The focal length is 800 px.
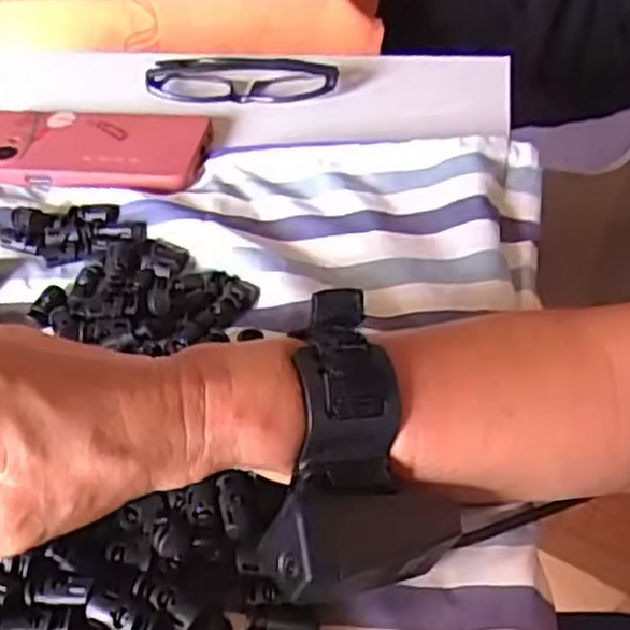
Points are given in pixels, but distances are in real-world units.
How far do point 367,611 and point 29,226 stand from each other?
29.4cm

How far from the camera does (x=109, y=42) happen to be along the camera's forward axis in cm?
82.1

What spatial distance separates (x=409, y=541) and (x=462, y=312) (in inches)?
5.86

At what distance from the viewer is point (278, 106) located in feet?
1.90

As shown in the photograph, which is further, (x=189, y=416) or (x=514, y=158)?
(x=514, y=158)

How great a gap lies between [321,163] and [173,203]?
0.09 m

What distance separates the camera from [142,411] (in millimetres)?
249

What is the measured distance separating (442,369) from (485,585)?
0.279ft

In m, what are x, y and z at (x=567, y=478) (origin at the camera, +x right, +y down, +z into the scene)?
(0.097, 0.064, 0.317)

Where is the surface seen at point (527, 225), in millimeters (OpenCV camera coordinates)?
(115, -48, 460)

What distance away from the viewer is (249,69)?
581 mm

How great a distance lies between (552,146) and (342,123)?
0.45 m

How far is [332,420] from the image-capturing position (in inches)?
10.84

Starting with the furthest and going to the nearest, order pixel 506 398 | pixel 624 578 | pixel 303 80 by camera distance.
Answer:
1. pixel 624 578
2. pixel 303 80
3. pixel 506 398

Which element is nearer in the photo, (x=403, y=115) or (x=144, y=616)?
(x=144, y=616)

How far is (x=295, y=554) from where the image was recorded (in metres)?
0.26

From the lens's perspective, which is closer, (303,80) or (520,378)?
(520,378)

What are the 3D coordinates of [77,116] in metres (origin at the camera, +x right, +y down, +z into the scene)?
(-0.164, -0.135, 0.549)

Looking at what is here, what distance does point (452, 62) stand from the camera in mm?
617

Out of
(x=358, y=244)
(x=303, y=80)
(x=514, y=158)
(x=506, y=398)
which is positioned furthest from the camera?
(x=303, y=80)

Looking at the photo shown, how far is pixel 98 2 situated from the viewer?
2.587 feet

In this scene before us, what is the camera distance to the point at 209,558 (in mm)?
304

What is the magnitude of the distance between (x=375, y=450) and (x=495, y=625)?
0.263ft
